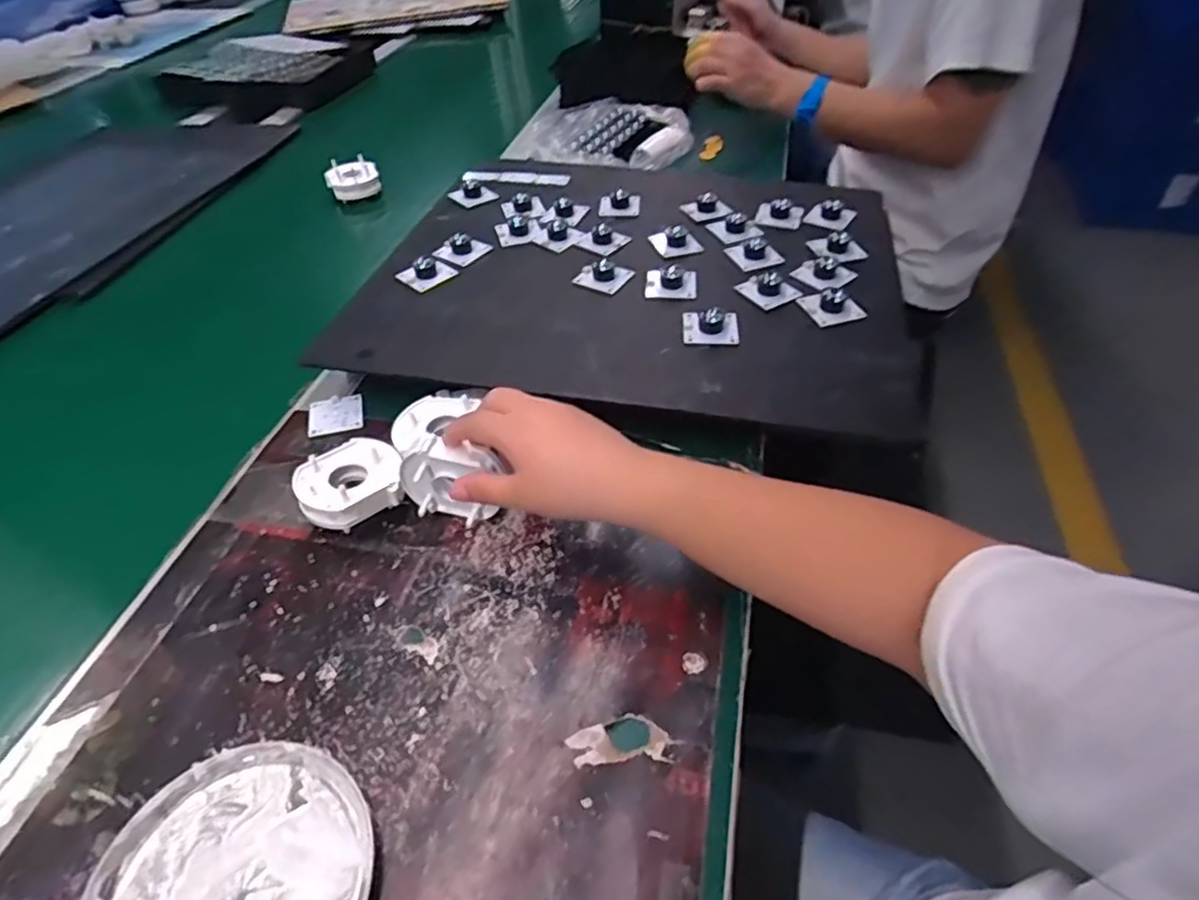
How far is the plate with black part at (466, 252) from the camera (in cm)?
65.0
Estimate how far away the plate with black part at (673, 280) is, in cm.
59.7
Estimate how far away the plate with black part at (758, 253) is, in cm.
62.7
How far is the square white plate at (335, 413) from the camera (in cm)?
54.3
